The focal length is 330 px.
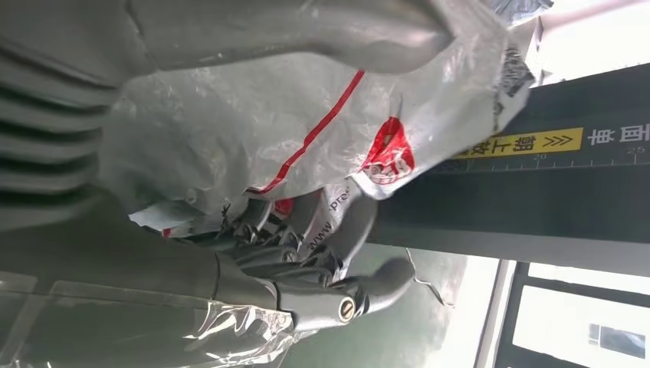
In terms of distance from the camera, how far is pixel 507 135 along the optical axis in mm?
216

